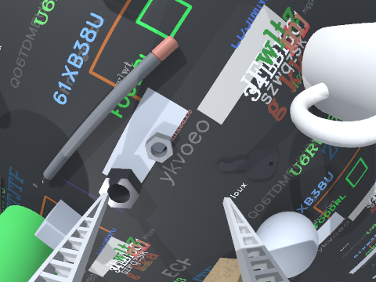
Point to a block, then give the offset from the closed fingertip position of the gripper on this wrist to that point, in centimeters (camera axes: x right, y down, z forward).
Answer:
(57, 224), offset (-8.6, 2.7, -0.1)

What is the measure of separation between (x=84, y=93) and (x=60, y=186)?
3.26 inches

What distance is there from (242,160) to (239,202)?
0.040m

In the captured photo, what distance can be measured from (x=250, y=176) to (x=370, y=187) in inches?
6.60

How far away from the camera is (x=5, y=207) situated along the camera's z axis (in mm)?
155

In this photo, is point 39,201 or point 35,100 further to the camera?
point 39,201

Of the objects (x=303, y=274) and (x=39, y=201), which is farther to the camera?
(x=303, y=274)

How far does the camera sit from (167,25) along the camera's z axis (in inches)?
4.32

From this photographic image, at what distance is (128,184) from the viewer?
5.19 inches

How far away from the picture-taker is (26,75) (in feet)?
0.366

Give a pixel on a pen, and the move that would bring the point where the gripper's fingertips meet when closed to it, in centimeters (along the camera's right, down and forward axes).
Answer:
[110, 103], offset (-3.2, -6.1, -1.5)

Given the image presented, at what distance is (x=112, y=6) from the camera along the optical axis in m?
0.102

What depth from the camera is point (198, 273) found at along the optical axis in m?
0.195

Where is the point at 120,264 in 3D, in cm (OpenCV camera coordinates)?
(-6.9, 13.3, 18.6)

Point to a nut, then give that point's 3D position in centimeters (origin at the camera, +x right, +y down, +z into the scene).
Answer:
(119,196), at (-5.0, 4.1, 14.4)

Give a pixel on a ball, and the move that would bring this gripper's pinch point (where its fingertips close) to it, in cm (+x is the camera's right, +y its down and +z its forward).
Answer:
[290,241], offset (8.7, 3.1, -0.8)

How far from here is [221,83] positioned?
0.409 ft

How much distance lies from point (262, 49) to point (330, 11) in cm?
7.0

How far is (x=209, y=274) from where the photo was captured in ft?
0.631

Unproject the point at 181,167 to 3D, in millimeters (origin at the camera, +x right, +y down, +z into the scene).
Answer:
(-5, 19, 145)

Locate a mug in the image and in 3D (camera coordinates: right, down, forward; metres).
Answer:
(361, 86), at (0.083, -0.025, 0.073)

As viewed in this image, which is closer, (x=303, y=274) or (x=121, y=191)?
(x=121, y=191)
